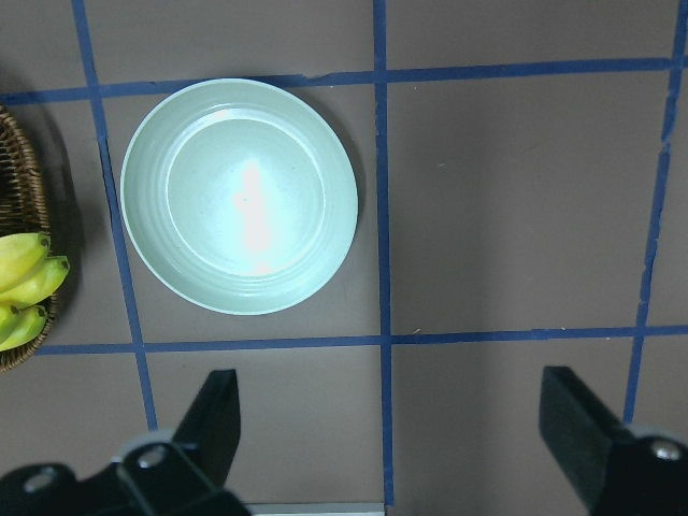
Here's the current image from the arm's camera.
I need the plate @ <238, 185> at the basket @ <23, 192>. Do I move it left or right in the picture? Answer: Left.
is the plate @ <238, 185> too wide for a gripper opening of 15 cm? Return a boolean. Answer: True
